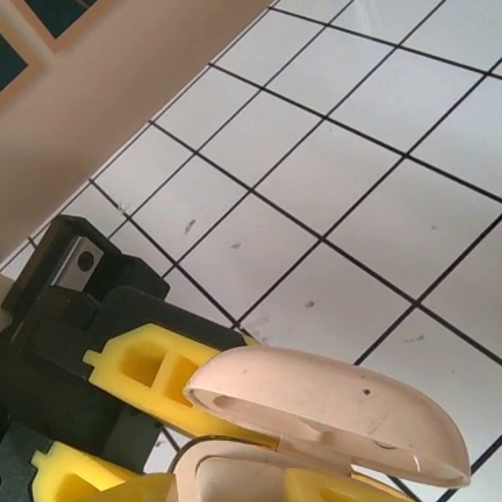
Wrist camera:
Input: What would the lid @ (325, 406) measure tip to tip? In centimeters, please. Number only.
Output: 4.8
